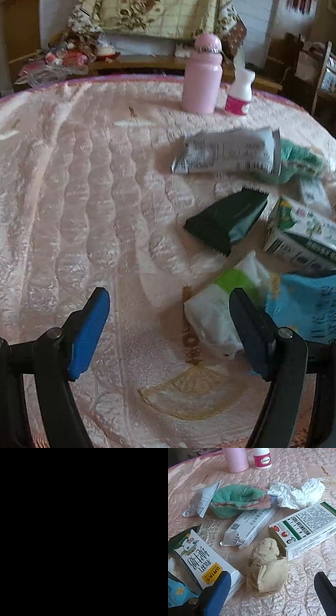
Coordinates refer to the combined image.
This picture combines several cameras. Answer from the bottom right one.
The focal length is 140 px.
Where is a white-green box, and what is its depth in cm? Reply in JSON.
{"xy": [307, 529], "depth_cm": 18.0}
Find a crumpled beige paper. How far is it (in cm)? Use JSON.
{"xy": [266, 568], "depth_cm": 14.0}
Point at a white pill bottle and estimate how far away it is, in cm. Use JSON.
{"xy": [261, 451], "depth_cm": 34.0}
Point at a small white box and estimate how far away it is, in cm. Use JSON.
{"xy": [250, 525], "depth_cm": 21.1}
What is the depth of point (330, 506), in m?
0.202
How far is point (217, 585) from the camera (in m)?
0.091
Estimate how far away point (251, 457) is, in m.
0.468
